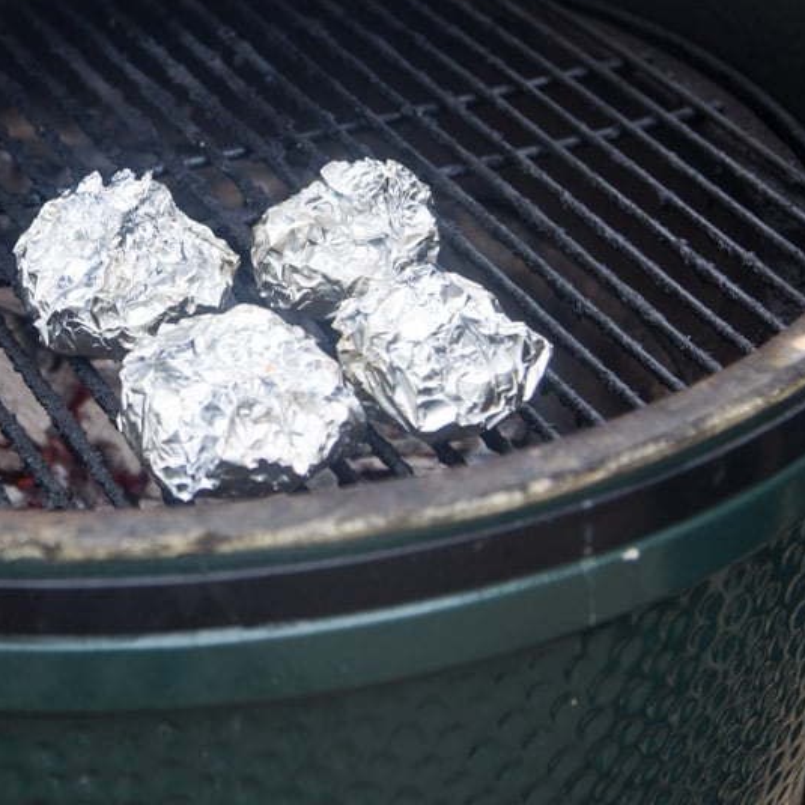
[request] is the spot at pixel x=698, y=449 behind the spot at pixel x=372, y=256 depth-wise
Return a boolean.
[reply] false
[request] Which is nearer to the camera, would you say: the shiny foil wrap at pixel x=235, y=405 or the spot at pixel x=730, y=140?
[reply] the shiny foil wrap at pixel x=235, y=405
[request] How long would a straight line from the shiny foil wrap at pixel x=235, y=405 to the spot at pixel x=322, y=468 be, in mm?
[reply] 36 mm
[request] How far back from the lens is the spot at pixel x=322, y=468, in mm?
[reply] 772 mm
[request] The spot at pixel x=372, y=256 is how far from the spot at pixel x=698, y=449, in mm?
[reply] 185 mm
